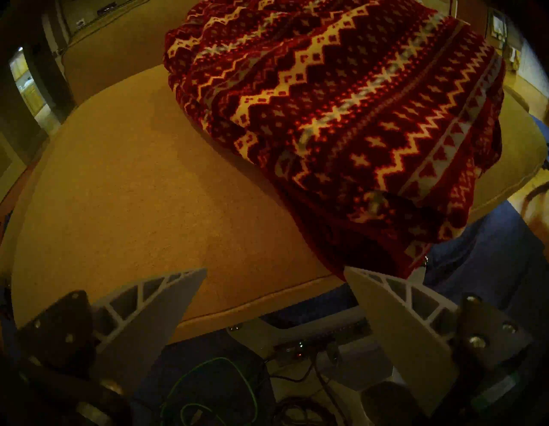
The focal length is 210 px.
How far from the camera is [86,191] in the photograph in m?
0.251

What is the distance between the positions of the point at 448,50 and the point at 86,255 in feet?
1.469

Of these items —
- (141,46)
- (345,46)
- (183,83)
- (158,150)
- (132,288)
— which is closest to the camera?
(132,288)

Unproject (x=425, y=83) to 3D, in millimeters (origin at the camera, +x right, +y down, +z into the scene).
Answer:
(139, -120, 164)

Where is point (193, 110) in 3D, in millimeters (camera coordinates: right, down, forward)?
(-106, -136, 261)

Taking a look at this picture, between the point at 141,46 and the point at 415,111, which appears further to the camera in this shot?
the point at 141,46

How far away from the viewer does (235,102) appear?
19.3 cm

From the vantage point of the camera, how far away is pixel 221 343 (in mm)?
725

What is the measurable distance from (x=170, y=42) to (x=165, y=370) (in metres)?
0.998

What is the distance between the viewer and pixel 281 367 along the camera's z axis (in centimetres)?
58.5

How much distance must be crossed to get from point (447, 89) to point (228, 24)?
0.991ft

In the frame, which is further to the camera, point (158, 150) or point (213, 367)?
point (213, 367)

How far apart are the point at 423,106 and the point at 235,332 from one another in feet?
2.569

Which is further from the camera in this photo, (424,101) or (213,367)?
(213,367)

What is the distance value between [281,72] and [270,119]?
6.7cm

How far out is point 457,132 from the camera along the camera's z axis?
0.415 ft

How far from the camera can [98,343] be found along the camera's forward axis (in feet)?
0.156

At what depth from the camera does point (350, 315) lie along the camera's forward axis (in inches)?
26.75

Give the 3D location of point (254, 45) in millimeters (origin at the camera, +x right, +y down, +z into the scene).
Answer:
(-26, -221, 247)

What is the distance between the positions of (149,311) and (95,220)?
0.763 ft

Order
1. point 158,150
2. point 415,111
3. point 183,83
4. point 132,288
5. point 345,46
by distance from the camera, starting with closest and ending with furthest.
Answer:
point 132,288
point 415,111
point 345,46
point 183,83
point 158,150

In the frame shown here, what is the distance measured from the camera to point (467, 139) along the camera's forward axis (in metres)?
0.124

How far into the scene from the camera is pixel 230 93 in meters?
0.200
